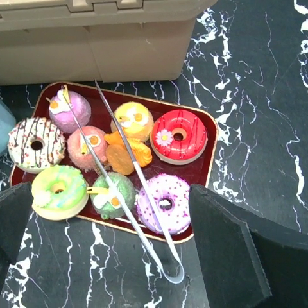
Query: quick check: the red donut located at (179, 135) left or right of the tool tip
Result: I'm going with right.
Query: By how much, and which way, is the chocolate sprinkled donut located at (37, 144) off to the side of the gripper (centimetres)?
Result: Probably 10.2 cm left.
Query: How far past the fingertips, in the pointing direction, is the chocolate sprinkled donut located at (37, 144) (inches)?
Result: 6.6 in forward.
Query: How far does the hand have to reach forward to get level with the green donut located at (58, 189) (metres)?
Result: 0.102 m ahead.
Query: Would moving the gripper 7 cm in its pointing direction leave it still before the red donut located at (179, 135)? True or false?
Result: true
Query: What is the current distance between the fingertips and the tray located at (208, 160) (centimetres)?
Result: The tray located at (208, 160) is 22.0 cm away.
